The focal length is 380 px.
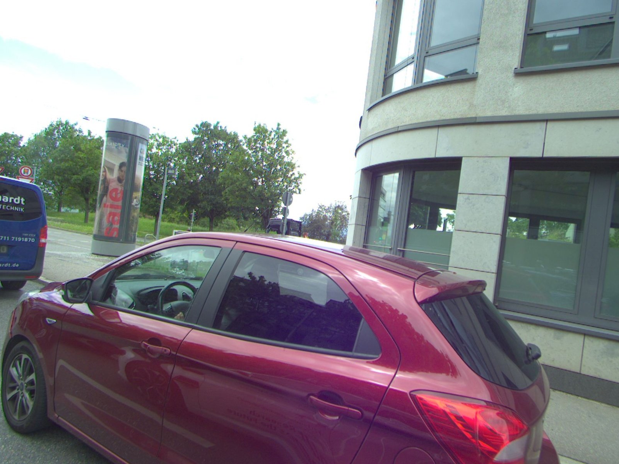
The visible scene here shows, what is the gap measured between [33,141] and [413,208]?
6311cm

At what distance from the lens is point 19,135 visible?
1989 inches

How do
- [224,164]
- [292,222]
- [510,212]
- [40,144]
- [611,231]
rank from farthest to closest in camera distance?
1. [40,144]
2. [224,164]
3. [292,222]
4. [510,212]
5. [611,231]

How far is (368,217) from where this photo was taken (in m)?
7.16

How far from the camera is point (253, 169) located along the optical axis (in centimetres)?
3315

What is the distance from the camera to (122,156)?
1411 centimetres

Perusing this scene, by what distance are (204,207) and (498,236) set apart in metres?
37.6

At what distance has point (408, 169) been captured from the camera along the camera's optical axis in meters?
6.14

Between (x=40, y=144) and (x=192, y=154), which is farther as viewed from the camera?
(x=40, y=144)

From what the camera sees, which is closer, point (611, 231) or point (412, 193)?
point (611, 231)

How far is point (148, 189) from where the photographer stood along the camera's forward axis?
131ft

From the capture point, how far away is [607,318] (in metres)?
4.40

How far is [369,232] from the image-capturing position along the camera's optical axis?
714cm

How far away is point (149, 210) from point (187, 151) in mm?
7323

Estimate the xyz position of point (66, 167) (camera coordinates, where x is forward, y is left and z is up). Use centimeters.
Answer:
(4067, 2502, 638)

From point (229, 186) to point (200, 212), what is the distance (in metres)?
5.71

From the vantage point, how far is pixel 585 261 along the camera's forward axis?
457cm

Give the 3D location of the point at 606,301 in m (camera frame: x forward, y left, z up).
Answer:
(4.45, -3.60, -0.81)

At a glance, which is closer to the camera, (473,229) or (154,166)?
(473,229)

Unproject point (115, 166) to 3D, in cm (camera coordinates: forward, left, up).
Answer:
(1408, 694, 227)

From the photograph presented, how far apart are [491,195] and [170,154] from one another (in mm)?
36498

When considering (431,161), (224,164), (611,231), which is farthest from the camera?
(224,164)

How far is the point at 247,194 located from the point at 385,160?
95.6ft
